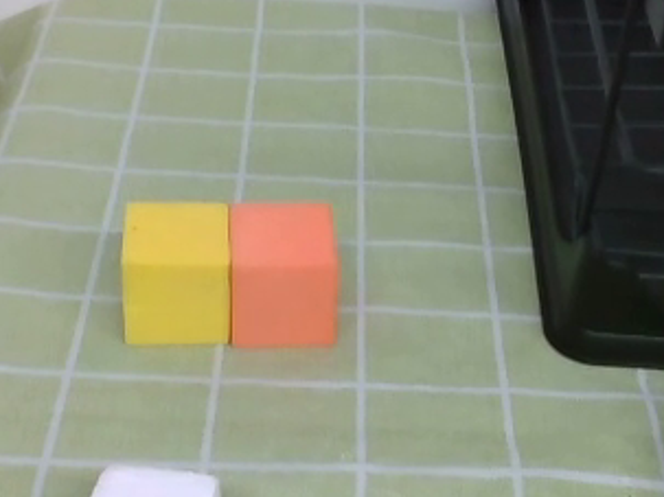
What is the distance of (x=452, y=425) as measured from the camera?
1.494ft

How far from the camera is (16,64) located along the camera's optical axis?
0.70 m

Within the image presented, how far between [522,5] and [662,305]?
0.24 metres

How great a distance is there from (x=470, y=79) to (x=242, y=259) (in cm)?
23.2

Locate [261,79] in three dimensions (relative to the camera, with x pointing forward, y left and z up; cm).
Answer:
(64.8, 3.4, 8.2)

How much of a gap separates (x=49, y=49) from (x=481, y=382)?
1.005ft

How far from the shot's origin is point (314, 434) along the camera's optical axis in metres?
0.45

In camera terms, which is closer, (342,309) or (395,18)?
(342,309)

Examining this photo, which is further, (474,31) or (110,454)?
(474,31)

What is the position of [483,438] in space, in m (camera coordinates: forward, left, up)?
(0.451, -0.052, -0.066)

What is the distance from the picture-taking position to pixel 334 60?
26.26 inches

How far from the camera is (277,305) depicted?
47.4 cm

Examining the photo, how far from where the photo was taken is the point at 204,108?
0.62 metres

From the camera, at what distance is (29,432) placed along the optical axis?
1.461 ft

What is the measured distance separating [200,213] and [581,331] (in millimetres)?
146

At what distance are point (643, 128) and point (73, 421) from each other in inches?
11.65

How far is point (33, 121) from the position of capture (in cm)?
60.7

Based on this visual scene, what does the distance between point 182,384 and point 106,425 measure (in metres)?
0.03

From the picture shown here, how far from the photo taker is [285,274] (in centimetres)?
46.5

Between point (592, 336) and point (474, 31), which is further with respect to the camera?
point (474, 31)

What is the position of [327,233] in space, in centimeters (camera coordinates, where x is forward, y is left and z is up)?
(47.8, 0.2, 0.6)
